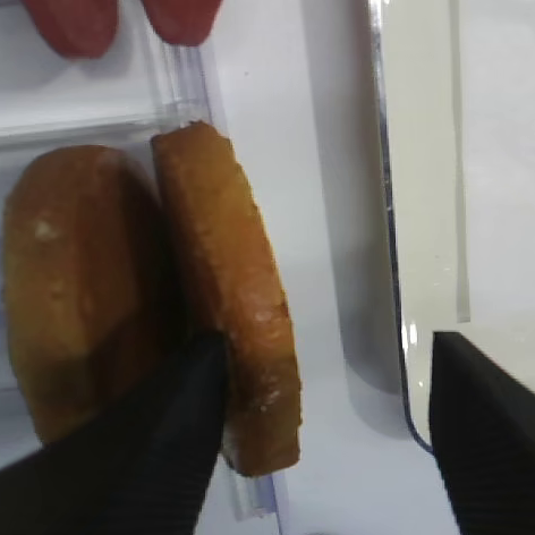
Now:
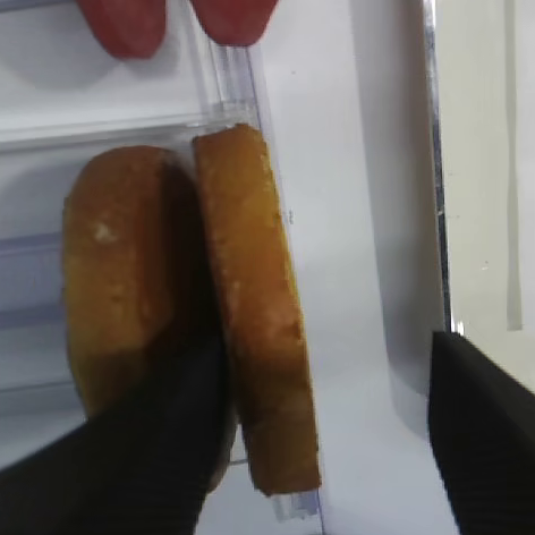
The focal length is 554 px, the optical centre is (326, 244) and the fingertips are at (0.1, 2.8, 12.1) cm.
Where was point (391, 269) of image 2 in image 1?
[345, 268]
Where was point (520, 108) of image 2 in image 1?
[466, 107]
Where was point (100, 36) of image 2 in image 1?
[46, 36]
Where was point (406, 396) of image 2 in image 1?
[365, 395]
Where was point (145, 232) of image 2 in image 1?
[88, 230]
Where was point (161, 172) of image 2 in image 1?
[104, 171]
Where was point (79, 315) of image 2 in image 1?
[19, 314]
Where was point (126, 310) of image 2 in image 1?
[66, 306]
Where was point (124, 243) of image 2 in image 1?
[64, 239]
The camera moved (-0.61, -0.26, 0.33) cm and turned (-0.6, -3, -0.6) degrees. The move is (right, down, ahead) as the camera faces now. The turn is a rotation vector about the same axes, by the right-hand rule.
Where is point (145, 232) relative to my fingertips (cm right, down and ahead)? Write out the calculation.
Match in image 1: (88, 230)
Lens distortion: small
With the camera's turn undone = (88, 230) rotated by (0.6, 3, 0.6) degrees = (122, 222)
Parallax in x = 122 - 145 = -23 px
Pixels from centre = 122 - 326 = -204 px
Depth = (focal length * move right - pixels from centre * move ahead) / parallax = (554 * (-0.61) - (-204) * 0.33) / (-23) = (-337.94 - (-67.32)) / (-23) = -270.62 / (-23) = 11.8 cm
Right of the camera = (x - centre x) * depth / focal length = (145 - 326) * 11.8 / 554 = -3.9 cm
Down from the camera = (y - centre y) * depth / focal length = (232 - 244) * 11.8 / 554 = -0.3 cm
Offset = (right, down, depth) - fingertips = (-3.9, -0.3, 11.8) - (0.1, 2.8, 12.1) = (-4.0, -3.1, -0.3) cm
Is that point where the fingertips would close? no
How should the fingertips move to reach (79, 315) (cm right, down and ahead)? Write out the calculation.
Match in image 1: (19, 314)
Lens distortion: small
With the camera's turn undone = (19, 314) rotated by (0.6, 3, 0.6) degrees = (56, 303)
Parallax in x = 56 - 79 = -23 px
Pixels from centre = 56 - 326 = -270 px
Depth = (focal length * move right - pixels from centre * move ahead) / parallax = (554 * (-0.61) - (-270) * 0.33) / (-23) = (-337.94 - (-89.1)) / (-23) = -248.84 / (-23) = 10.8 cm
Right of the camera = (x - centre x) * depth / focal length = (79 - 326) * 10.8 / 554 = -4.8 cm
Down from the camera = (y - centre y) * depth / focal length = (315 - 244) * 10.8 / 554 = 1.4 cm
Offset = (right, down, depth) - fingertips = (-4.8, 1.4, 10.8) - (0.1, 2.8, 12.1) = (-4.9, -1.4, -1.3) cm
Is that point where the fingertips would close? no
